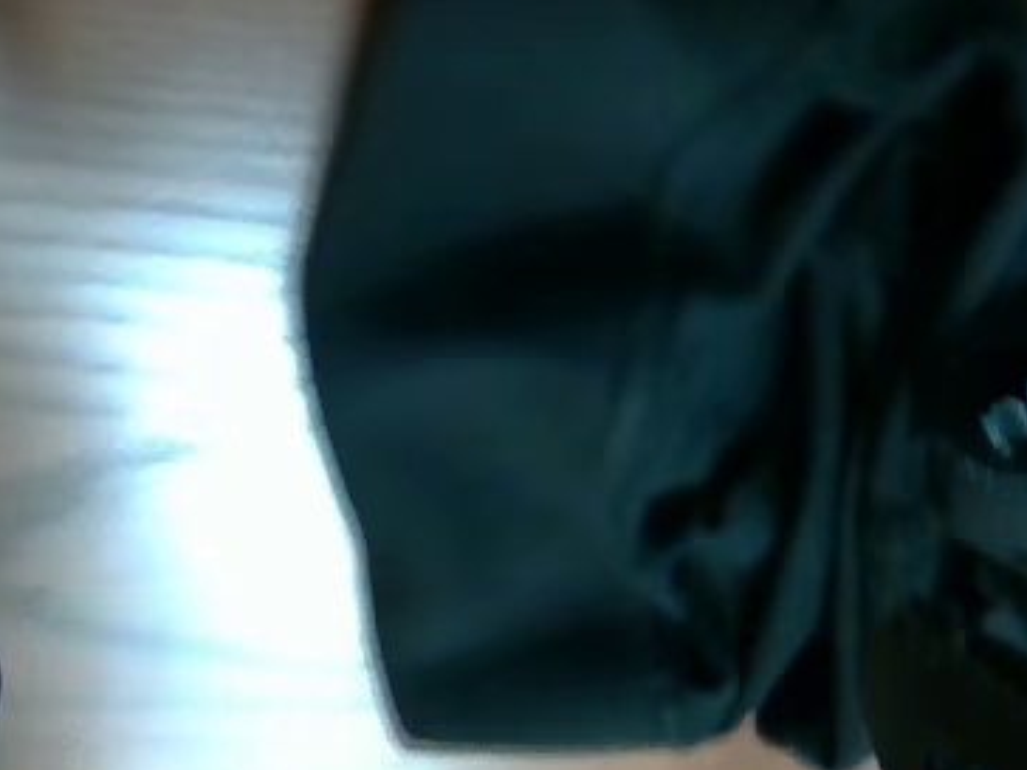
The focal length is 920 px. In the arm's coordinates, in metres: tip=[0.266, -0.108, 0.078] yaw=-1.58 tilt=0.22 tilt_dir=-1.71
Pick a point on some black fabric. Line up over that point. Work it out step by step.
Black fabric: pixel (766, 196)
Where the gripper would land: (325, 296)
Offset right in the picture ~ 0.086 m
Offset up in the picture ~ 0.015 m
Picture right, in the arm's axes = (cos(yaw), sin(yaw)) = (cos(-1.58), sin(-1.58)) = (-0.009, -1.000)
Picture up, in the arm's axes = (-sin(yaw), cos(yaw)) = (1.000, -0.009)
Move = offset right * picture right + offset up * picture up = 0.086 * (-0.009, -1.000) + 0.015 * (1.000, -0.009) = (0.014, -0.086) m
New position = tip + move = (0.266, -0.108) + (0.014, -0.086) = (0.280, -0.194) m
Distance to move = sqrt(0.014**2 + (-0.086)**2) = 0.087 m
Lined up to begin with (within 0.02 m)? 0.087 >= 0.02, so no
